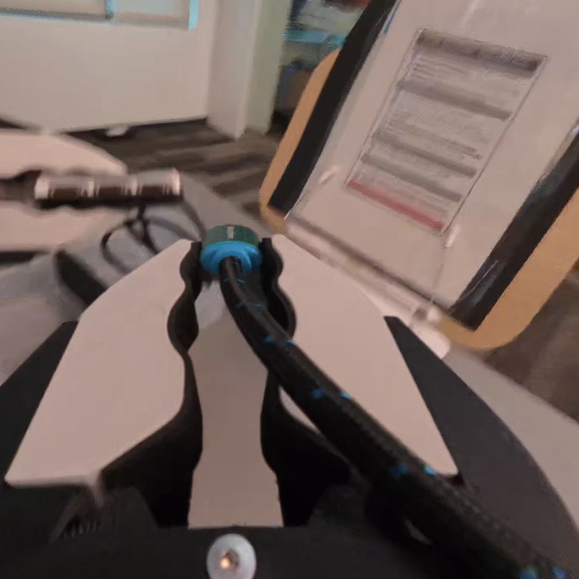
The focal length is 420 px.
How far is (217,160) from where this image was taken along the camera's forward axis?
2.991 metres

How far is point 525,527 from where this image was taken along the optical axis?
0.208 feet

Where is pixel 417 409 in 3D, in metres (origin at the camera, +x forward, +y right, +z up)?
(0.078, 0.021, -0.021)

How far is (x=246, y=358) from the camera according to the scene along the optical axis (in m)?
0.530

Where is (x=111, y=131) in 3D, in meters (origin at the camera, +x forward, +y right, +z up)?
(2.845, -1.311, 1.146)

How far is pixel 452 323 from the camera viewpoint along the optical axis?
0.444 metres

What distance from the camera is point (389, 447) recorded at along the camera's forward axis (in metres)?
0.071

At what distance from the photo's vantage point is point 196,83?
3.389 meters

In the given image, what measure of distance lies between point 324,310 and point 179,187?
0.199 meters

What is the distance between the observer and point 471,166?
43.1cm

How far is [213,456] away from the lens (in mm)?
418

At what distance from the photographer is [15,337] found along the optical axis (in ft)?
1.522

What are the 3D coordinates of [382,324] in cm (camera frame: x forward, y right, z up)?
(9.7, 1.9, -0.7)
